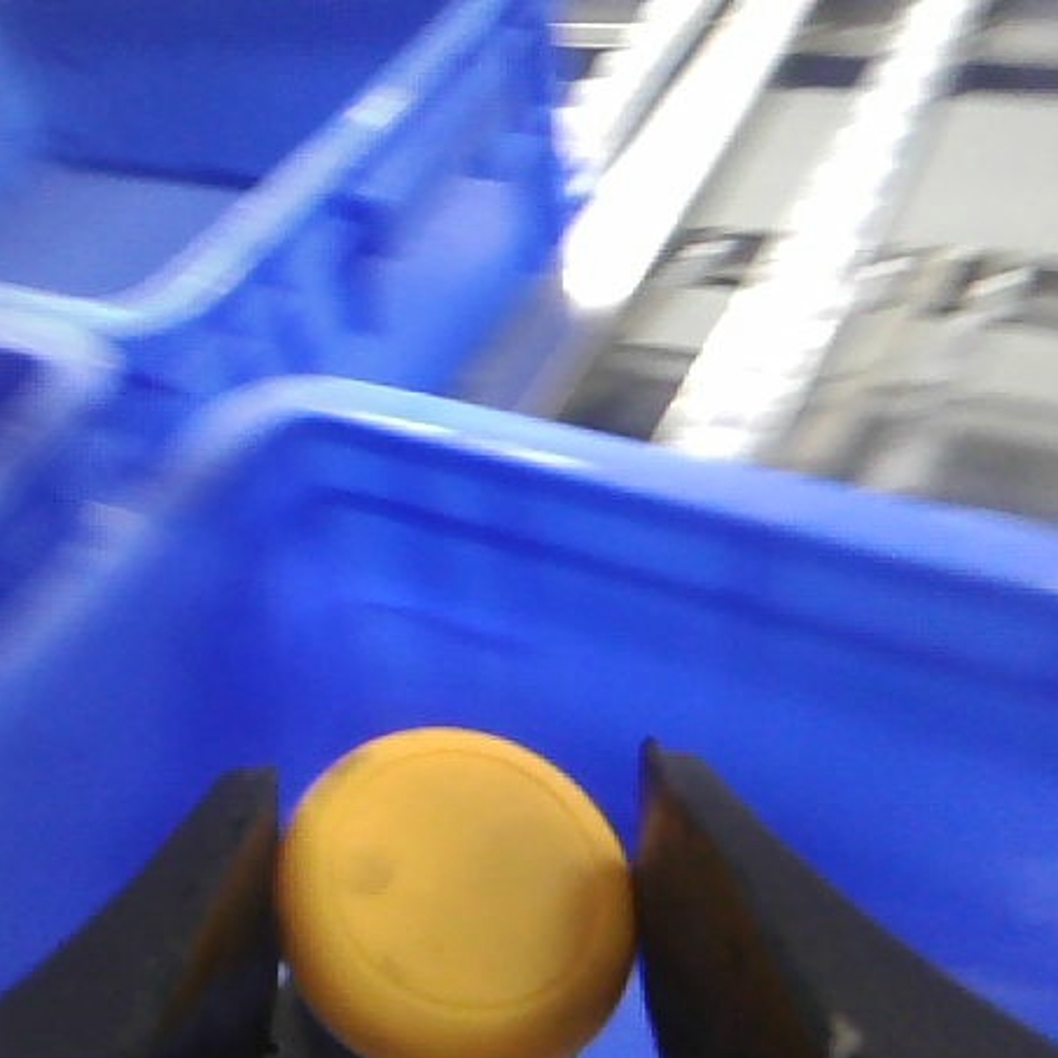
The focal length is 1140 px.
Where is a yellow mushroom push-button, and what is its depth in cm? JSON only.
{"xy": [456, 912], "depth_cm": 9.9}
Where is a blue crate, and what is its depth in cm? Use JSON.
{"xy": [940, 690], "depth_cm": 25.4}
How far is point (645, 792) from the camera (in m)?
0.109
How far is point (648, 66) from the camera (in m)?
0.721
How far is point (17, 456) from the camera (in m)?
0.307
